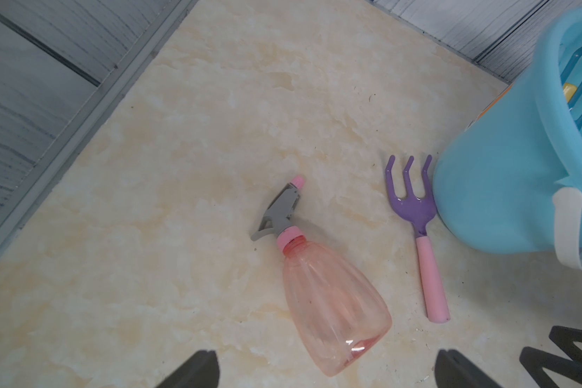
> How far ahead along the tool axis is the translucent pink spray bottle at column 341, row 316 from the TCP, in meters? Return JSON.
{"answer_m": 0.084}
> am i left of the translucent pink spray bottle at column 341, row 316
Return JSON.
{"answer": true}
